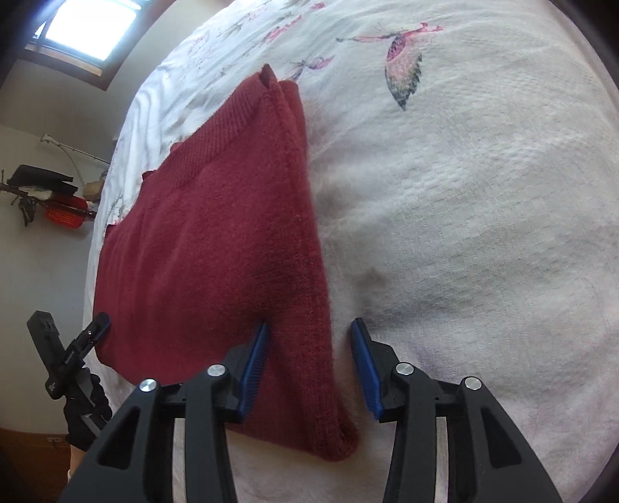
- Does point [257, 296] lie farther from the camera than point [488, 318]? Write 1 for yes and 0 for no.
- 1
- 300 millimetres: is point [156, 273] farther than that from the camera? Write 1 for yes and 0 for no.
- 0
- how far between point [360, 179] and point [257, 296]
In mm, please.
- 83 millimetres
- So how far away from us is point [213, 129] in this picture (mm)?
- 180 millimetres
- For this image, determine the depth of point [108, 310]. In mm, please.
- 282 millimetres
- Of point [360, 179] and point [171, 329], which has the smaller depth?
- point [360, 179]
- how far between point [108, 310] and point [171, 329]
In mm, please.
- 251 millimetres
